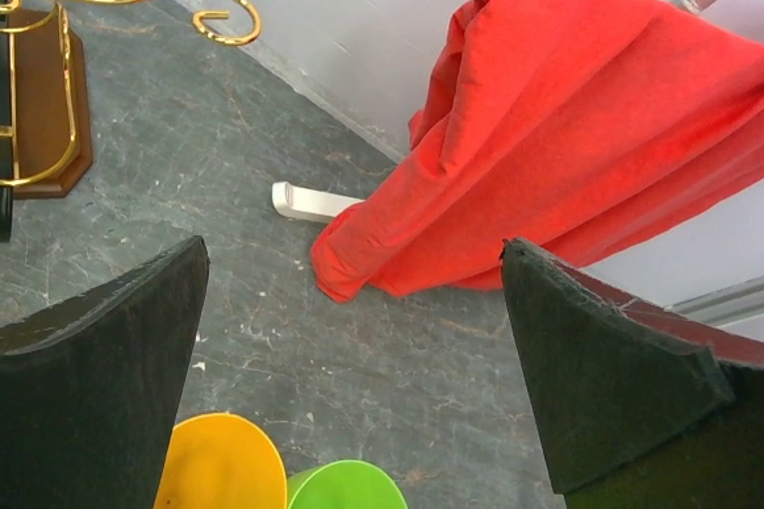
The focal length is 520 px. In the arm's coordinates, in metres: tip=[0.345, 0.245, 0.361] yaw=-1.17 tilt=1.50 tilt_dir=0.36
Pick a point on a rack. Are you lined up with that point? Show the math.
Rack: pixel (12, 111)
Going straight down, the gripper lands at: (151, 438)
Error right in the picture ≈ -0.176 m
Error up in the picture ≈ 0.243 m
Picture right, in the arm's axes = (cos(yaw), sin(yaw)) = (cos(-1.17), sin(-1.17)) = (0.390, -0.921)
Picture up, in the arm's axes = (-sin(yaw), cos(yaw)) = (0.921, 0.390)
Move = error right × picture right + error up × picture up = -0.176 × (0.390, -0.921) + 0.243 × (0.921, 0.390) = (0.155, 0.257) m
Target = tip + move = (0.345, 0.245) + (0.155, 0.257) = (0.500, 0.502) m
Distance to move = √(0.155² + 0.257²) = 0.300 m
Lined up (within 0.02 m)? 0.300 ≥ 0.02, so no
